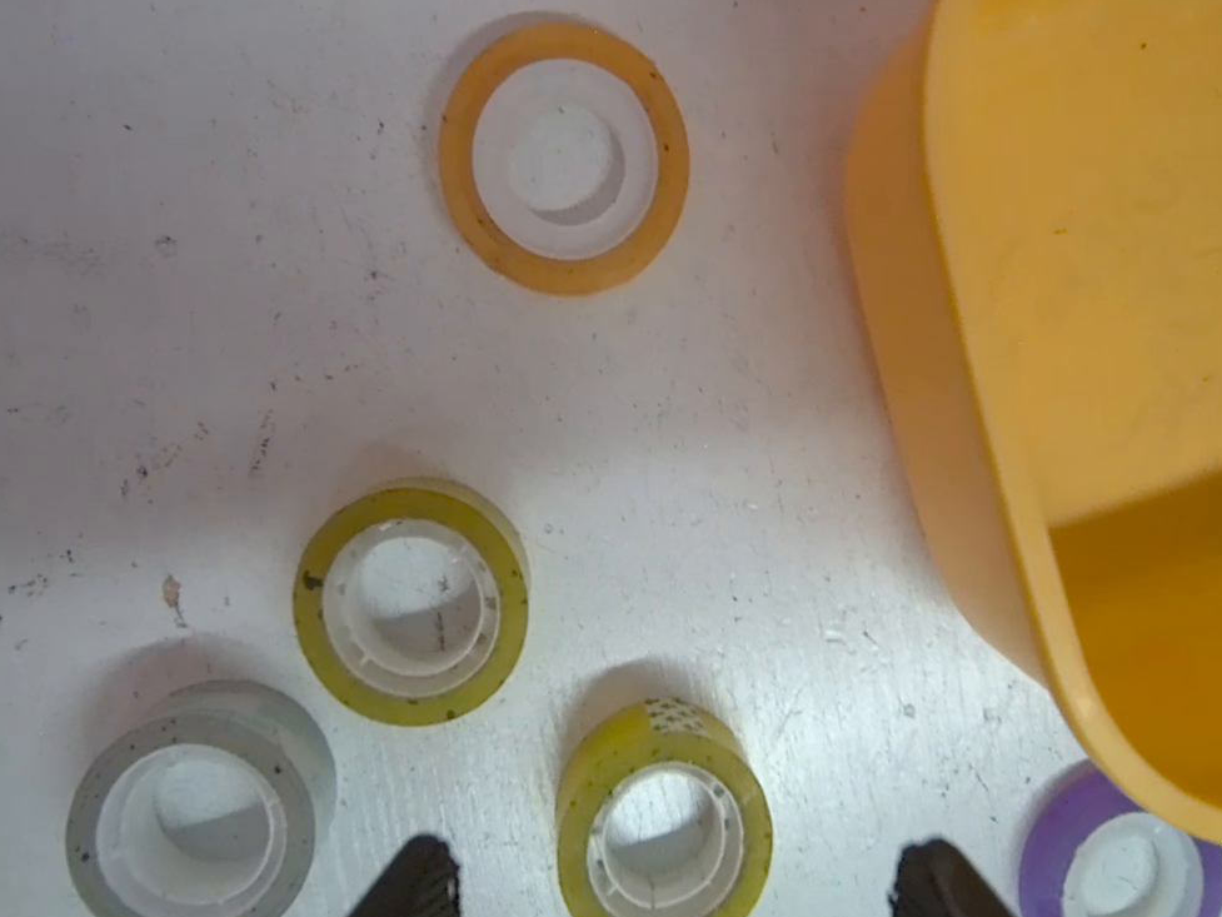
Input: 10 cm: is the yellowish roll @ <413, 688> wider than that?
Output: No.
Input: What is the distance between the camera and the yellow tape roll @ <663, 897>? I need it in centimetres.
Output: The depth is 19.1 cm.
